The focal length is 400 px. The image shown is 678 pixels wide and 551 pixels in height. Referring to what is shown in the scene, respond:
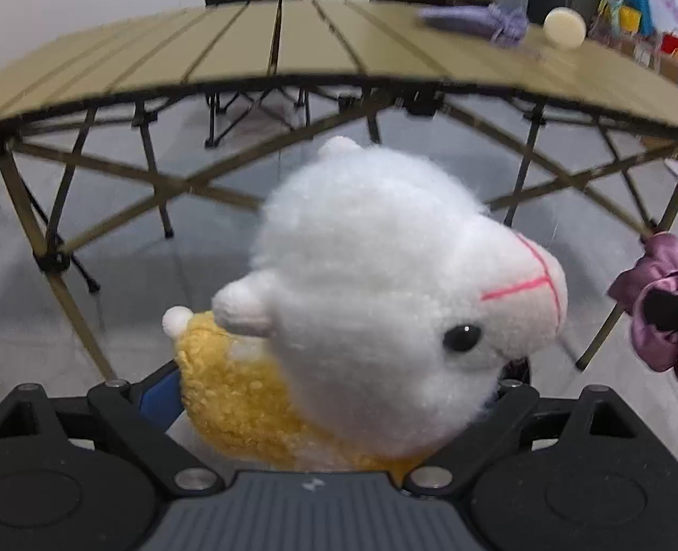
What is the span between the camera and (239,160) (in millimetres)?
330

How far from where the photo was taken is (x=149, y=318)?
71.5 cm

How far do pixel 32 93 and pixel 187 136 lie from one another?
109.6cm

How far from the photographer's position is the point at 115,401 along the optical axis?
3.31 inches

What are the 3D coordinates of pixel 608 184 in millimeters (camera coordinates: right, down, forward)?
(982, -316, 1195)

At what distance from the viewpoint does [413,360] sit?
84 millimetres

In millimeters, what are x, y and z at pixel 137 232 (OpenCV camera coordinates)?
(-493, -104, 896)

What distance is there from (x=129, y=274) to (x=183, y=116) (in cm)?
90.2

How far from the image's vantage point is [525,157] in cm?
33.4

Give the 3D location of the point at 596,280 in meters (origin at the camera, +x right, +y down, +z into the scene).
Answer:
(0.631, 0.016, 0.841)

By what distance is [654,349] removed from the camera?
169mm

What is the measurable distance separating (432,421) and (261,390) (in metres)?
0.047

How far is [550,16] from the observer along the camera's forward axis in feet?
1.395

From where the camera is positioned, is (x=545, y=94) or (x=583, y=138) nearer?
(x=545, y=94)

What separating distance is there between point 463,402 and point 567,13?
58.9 centimetres

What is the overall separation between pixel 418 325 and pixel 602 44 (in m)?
2.969

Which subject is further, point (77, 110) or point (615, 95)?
point (615, 95)

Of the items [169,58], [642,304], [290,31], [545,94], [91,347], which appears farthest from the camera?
[91,347]

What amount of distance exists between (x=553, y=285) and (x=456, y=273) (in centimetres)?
2.5

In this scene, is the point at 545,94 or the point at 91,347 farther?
the point at 91,347

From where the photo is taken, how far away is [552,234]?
95.9cm

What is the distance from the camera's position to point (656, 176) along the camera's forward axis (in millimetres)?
1326

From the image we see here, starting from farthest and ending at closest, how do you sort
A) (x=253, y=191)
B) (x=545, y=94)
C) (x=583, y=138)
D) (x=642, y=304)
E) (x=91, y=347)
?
(x=583, y=138)
(x=253, y=191)
(x=91, y=347)
(x=545, y=94)
(x=642, y=304)
